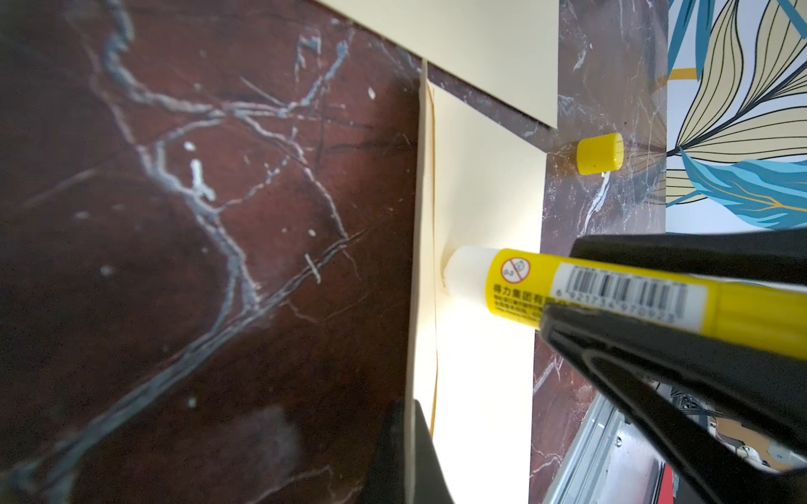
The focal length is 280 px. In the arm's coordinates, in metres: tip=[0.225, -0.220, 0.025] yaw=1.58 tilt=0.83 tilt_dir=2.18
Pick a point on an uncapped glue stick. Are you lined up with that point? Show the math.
Uncapped glue stick: at (611, 290)
Where the gripper would land, going straight down: (380, 395)
Gap right in the picture ≈ 0.033 m
Gap up in the picture ≈ 0.041 m
Picture right, in the arm's axes = (cos(yaw), sin(yaw)) = (cos(1.58), sin(1.58)) = (-0.009, 1.000)
Picture up, in the arm's axes = (-sin(yaw), cos(yaw)) = (-1.000, -0.009)
Move = gap right × picture right + gap up × picture up = 0.033 × (-0.009, 1.000) + 0.041 × (-1.000, -0.009) = (-0.041, 0.033) m
Target = tip + move = (0.225, -0.220) + (-0.041, 0.033) = (0.184, -0.187) m
Distance to move = √((-0.041)² + 0.033²) = 0.053 m
Lined up (within 0.02 m)? 0.053 ≥ 0.02, so no
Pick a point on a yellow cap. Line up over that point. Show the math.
Yellow cap: at (599, 153)
Where the gripper would land, going straight down: (380, 395)
Gap right in the picture ≈ 0.188 m
Gap up in the picture ≈ 0.113 m
Picture right, in the arm's axes = (cos(yaw), sin(yaw)) = (cos(1.58), sin(1.58)) = (-0.009, 1.000)
Picture up, in the arm's axes = (-sin(yaw), cos(yaw)) = (-1.000, -0.009)
Move = gap right × picture right + gap up × picture up = 0.188 × (-0.009, 1.000) + 0.113 × (-1.000, -0.009) = (-0.115, 0.187) m
Target = tip + move = (0.225, -0.220) + (-0.115, 0.187) = (0.110, -0.033) m
Distance to move = √((-0.115)² + 0.187²) = 0.220 m
Lined up already (within 0.02 m)? 0.220 ≥ 0.02, so no
